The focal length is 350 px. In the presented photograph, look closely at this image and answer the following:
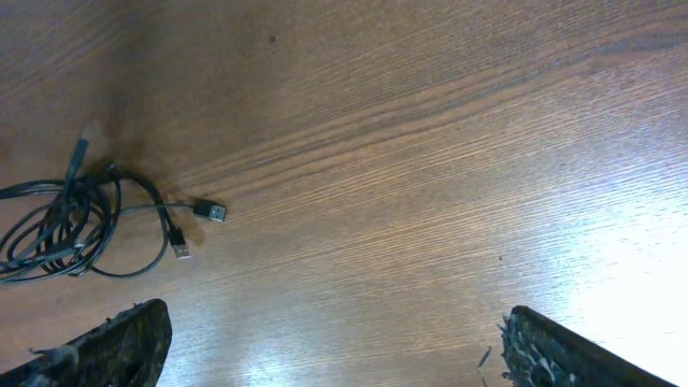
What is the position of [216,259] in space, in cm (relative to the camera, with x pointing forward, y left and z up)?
(32.9, 11.7, -6.3)

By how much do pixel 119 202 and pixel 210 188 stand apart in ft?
0.331

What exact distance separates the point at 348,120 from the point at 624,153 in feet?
0.630

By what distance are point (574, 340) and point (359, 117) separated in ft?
0.729

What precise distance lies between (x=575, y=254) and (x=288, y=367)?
26.6 centimetres

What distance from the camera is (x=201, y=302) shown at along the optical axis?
34.3 cm

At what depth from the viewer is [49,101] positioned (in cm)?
34.0

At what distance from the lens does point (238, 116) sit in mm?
296

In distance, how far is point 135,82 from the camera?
12.33 inches

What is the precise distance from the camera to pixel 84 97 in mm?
330

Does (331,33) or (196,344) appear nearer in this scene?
(331,33)

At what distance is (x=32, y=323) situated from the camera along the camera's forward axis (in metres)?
0.408

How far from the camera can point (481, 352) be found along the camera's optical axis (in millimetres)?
284

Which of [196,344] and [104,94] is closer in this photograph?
[104,94]

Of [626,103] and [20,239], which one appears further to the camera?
[20,239]

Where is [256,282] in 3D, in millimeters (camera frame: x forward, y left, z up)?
(323, 78, -83)

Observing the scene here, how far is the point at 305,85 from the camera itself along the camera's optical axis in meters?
0.277
